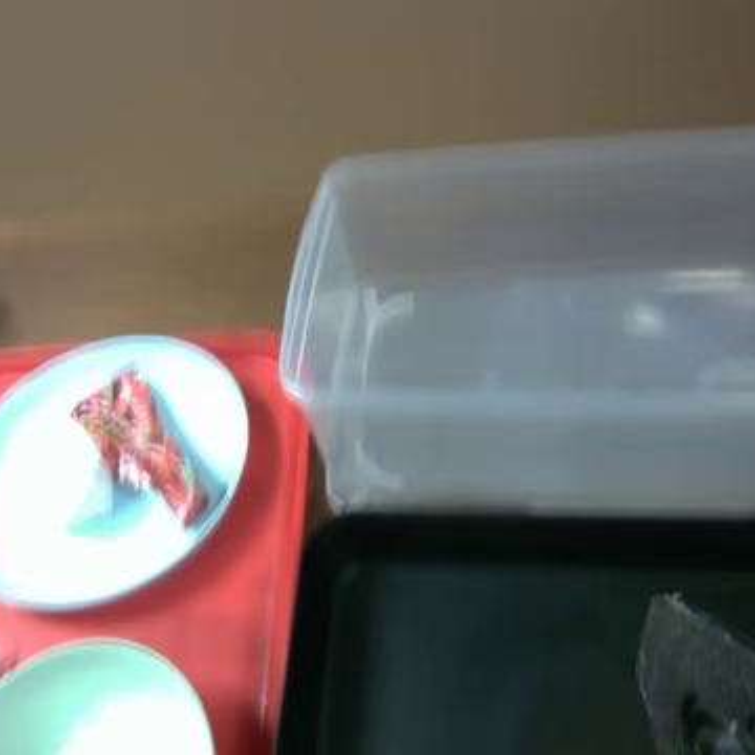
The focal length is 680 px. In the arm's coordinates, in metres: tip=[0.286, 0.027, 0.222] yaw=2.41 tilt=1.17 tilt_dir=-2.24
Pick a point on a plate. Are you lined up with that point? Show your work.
Plate: pixel (55, 552)
Spot straight below the gripper: below the picture
Gap right in the picture ≈ -0.184 m
Gap up in the picture ≈ 0.145 m
Picture right, in the arm's axes = (cos(yaw), sin(yaw)) = (cos(2.41), sin(2.41)) = (-0.744, 0.668)
Picture up, in the arm's axes = (-sin(yaw), cos(yaw)) = (-0.668, -0.744)
Move = gap right × picture right + gap up × picture up = -0.184 × (-0.744, 0.668) + 0.145 × (-0.668, -0.744) = (0.040, -0.231) m
Target = tip + move = (0.286, 0.027) + (0.040, -0.231) = (0.326, -0.204) m
Length of the move = √(0.040² + (-0.231)²) = 0.234 m
Lined up (within 0.02 m)? 0.234 ≥ 0.02, so no
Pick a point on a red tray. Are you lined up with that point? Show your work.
Red tray: pixel (208, 615)
Spot straight below the gripper: below the picture
Gap right in the picture ≈ -0.091 m
Gap up in the picture ≈ 0.105 m
Picture right, in the arm's axes = (cos(yaw), sin(yaw)) = (cos(2.41), sin(2.41)) = (-0.744, 0.668)
Picture up, in the arm's axes = (-sin(yaw), cos(yaw)) = (-0.668, -0.744)
Move = gap right × picture right + gap up × picture up = -0.091 × (-0.744, 0.668) + 0.105 × (-0.668, -0.744) = (-0.002, -0.139) m
Target = tip + move = (0.286, 0.027) + (-0.002, -0.139) = (0.284, -0.112) m
Length of the move = √((-0.002)² + (-0.139)²) = 0.139 m
Lined up (within 0.02 m)? 0.139 ≥ 0.02, so no
